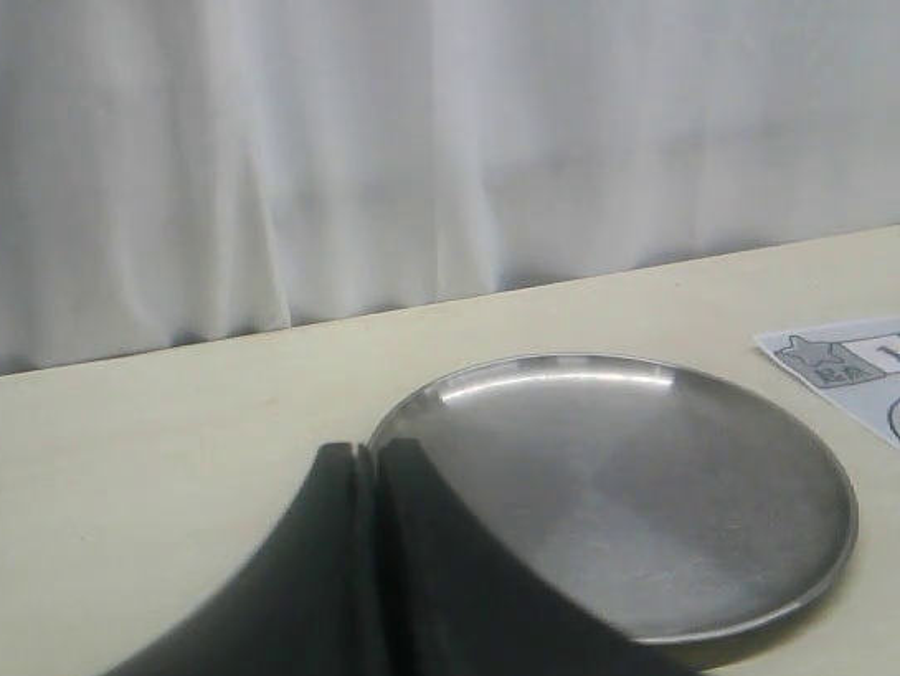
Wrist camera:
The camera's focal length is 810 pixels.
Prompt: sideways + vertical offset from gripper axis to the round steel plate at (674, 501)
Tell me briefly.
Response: Go 6.2 inches right and 6.6 inches down.

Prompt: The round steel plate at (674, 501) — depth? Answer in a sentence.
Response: The camera is 16.8 inches from the round steel plate at (674, 501).

